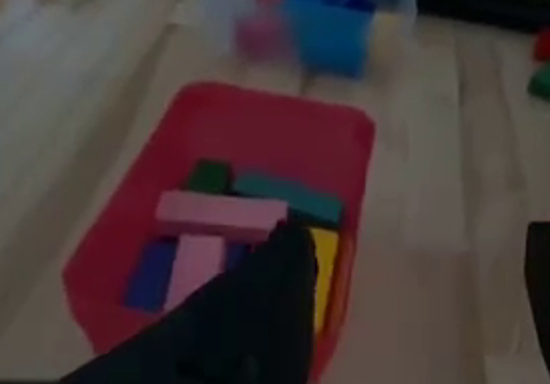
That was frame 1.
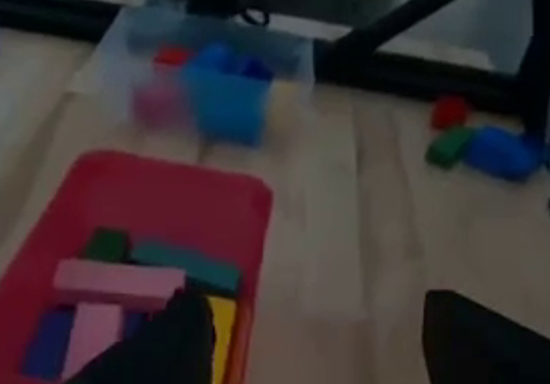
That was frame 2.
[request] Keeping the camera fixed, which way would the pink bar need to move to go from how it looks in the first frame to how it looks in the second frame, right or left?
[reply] left
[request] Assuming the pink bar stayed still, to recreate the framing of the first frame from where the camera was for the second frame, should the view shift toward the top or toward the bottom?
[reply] toward the bottom
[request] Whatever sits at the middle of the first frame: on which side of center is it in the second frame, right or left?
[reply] left
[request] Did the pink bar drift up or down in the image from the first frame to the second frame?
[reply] down
